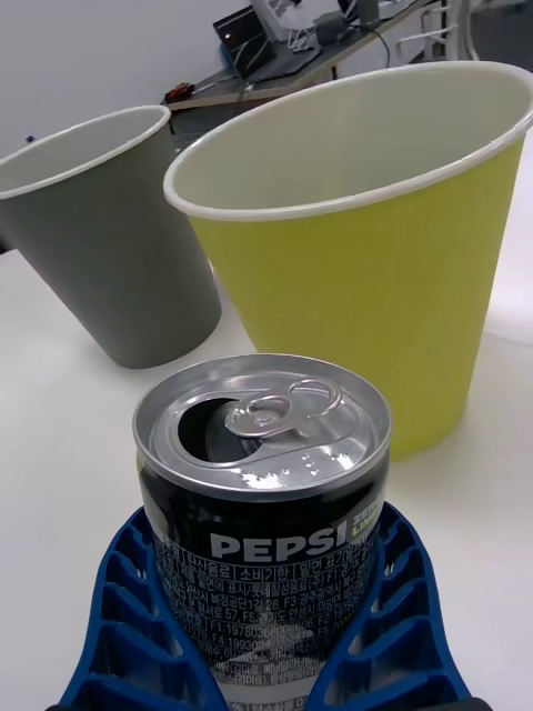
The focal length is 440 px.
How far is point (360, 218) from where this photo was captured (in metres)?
0.18

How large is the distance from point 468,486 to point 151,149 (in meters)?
0.37

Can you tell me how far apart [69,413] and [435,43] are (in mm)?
3116

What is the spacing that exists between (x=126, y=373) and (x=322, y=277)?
0.36 meters

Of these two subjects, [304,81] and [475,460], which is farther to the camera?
[304,81]

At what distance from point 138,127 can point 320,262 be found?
1.247ft

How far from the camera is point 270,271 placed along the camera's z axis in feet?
0.70

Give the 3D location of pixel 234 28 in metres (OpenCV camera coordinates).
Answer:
(-0.108, -1.318, 1.718)

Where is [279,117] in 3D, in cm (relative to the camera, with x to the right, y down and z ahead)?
(1.3, -18.3, 32.7)

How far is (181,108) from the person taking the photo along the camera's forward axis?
196.1 centimetres

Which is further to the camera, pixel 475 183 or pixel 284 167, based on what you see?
pixel 284 167

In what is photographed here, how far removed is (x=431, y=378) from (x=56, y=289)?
0.36m

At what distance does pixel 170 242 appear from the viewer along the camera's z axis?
430 millimetres

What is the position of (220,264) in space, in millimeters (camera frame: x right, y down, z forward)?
(-23, -51, 240)

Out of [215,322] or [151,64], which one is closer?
[215,322]

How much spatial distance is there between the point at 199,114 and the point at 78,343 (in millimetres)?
1848

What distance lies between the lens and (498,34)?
319.1cm

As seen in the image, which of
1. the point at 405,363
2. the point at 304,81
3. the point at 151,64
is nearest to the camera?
the point at 405,363

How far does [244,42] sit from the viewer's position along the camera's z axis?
1757mm

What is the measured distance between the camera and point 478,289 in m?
0.24

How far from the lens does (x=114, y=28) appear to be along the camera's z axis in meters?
1.77

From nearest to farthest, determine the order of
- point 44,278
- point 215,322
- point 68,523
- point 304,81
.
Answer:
1. point 68,523
2. point 44,278
3. point 215,322
4. point 304,81

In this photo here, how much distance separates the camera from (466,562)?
0.27 metres
